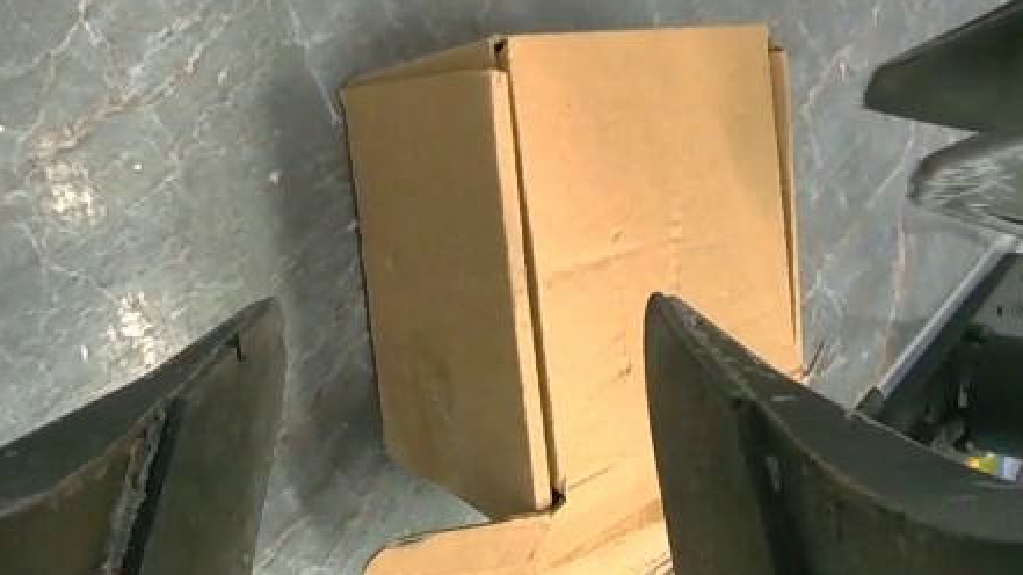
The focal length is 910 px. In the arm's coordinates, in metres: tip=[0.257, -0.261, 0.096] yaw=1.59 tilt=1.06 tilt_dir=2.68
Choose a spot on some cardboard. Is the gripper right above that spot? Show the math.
Cardboard: pixel (548, 179)
Spot straight below the gripper: (228, 285)
Gap right in the image ≈ 0.045 m
Gap up in the image ≈ 0.025 m
Image right, in the arm's axes = (cos(yaw), sin(yaw)) = (cos(1.59), sin(1.59)) = (-0.019, 1.000)
Image up, in the arm's axes = (-sin(yaw), cos(yaw)) = (-1.000, -0.019)
Move = gap right * image right + gap up * image up = 0.045 * (-0.019, 1.000) + 0.025 * (-1.000, -0.019) = (-0.026, 0.045) m
Target = tip + move = (0.257, -0.261) + (-0.026, 0.045) = (0.231, -0.216) m
Distance to move = sqrt((-0.026)^2 + 0.045^2) = 0.052 m
Lined up (within 0.02 m)? 0.052 >= 0.02, so no
